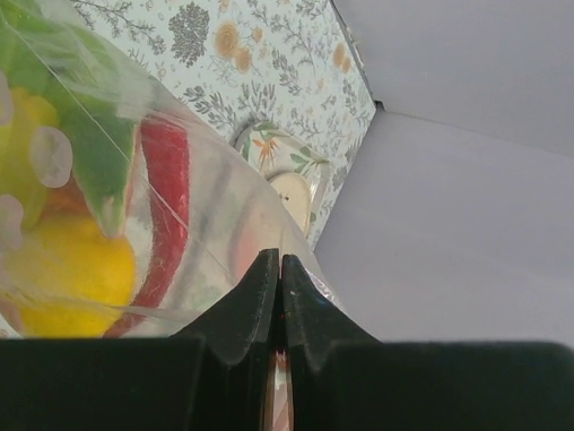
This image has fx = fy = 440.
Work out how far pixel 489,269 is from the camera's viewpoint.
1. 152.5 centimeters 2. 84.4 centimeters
2. 84.4 centimeters
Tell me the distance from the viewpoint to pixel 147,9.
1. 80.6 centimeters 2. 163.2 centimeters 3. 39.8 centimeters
3. 39.8 centimeters
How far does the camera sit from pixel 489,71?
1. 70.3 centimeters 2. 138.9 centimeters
1. 70.3 centimeters
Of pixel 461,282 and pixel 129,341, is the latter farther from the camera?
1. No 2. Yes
1. No
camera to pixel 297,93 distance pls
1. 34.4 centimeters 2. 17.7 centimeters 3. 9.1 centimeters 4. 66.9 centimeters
4. 66.9 centimeters
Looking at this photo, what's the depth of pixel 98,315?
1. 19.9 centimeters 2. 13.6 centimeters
1. 19.9 centimeters
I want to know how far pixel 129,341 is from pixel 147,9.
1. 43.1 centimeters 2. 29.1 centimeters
1. 43.1 centimeters
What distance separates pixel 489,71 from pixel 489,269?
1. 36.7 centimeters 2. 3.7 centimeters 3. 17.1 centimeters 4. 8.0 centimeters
1. 36.7 centimeters
